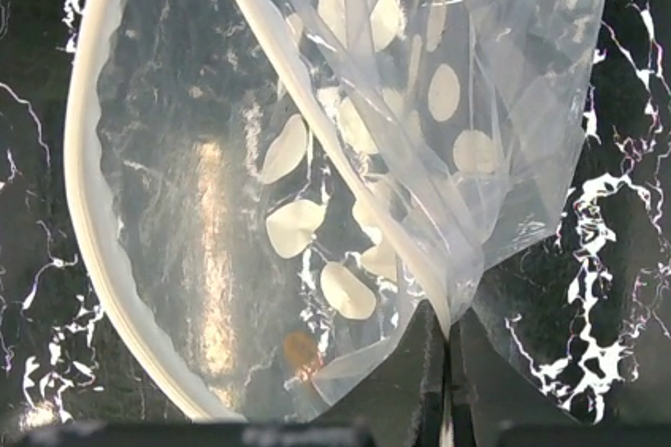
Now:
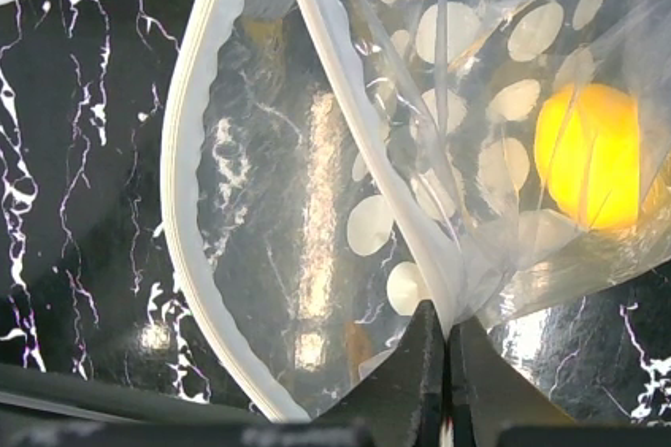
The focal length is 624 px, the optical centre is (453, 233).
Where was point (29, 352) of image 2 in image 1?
out of view
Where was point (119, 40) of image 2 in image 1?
out of view
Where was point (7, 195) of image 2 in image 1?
out of view
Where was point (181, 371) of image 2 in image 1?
out of view
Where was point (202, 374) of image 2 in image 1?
out of view
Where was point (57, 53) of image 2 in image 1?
out of view
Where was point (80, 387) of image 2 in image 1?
out of view
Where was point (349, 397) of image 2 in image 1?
on the gripper
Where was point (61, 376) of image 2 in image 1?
out of view
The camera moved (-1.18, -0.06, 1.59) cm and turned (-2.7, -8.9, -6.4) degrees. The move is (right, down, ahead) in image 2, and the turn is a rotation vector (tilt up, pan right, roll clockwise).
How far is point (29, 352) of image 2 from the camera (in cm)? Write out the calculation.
Match in image 1: out of view, so can't triangulate
Depth by eye ≈ 45.1 cm
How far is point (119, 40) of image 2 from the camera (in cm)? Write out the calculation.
Match in image 1: out of view, so can't triangulate
Depth by eye ≈ 38.7 cm
